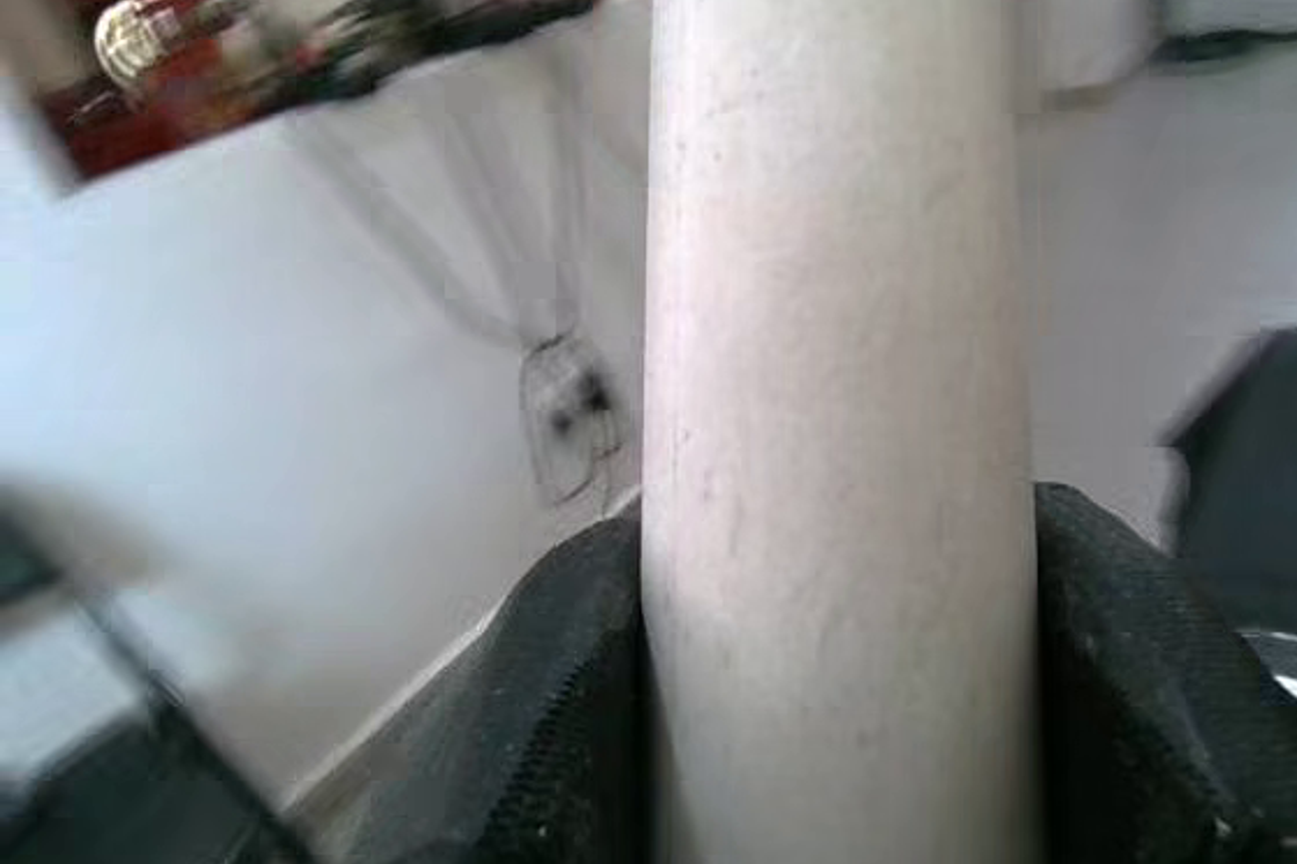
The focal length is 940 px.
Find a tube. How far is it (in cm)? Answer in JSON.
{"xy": [839, 425], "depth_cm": 6.9}
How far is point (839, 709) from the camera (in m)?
0.07
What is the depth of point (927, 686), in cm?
6.9
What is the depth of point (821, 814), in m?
0.07
